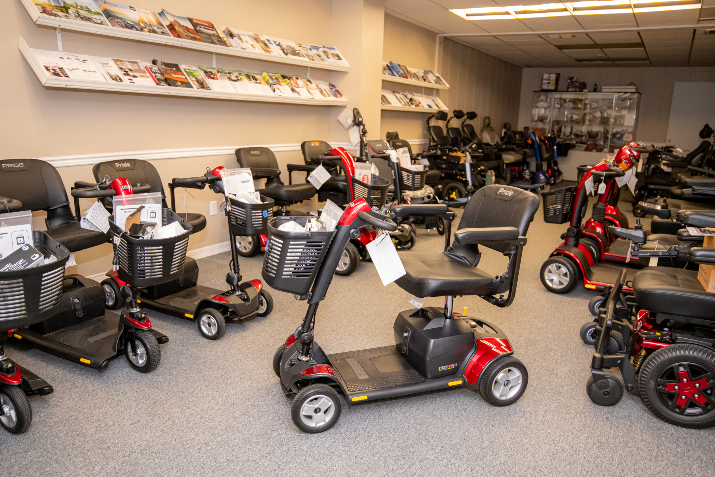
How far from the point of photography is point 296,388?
7.04ft

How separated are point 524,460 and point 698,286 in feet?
3.80

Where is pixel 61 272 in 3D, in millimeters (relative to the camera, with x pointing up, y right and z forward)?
(-141, -1216, 1979)

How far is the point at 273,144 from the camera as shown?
5.25m

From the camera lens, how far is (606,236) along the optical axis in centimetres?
409

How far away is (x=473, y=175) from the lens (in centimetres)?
794

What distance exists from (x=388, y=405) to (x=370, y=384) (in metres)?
0.25

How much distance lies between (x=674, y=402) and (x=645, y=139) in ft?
38.2

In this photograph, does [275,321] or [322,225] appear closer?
[322,225]

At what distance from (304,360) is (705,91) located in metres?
12.8

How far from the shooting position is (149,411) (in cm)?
221

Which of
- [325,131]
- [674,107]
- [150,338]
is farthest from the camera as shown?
[674,107]

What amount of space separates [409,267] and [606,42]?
8119 millimetres

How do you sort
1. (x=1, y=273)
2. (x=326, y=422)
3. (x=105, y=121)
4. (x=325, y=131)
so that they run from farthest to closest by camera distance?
(x=325, y=131) > (x=105, y=121) > (x=326, y=422) > (x=1, y=273)

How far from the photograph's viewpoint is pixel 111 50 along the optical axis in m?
3.63

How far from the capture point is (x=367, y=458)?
194cm

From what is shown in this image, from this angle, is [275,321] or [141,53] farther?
[141,53]

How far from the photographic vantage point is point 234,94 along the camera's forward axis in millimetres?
4266

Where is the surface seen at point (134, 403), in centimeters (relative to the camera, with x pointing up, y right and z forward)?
(-77, -105, 227)

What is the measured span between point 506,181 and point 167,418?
26.0 feet

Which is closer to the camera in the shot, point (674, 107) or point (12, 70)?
point (12, 70)

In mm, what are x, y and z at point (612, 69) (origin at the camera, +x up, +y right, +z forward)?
(4182, 6313, 11938)

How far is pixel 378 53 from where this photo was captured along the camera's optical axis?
6.03 metres
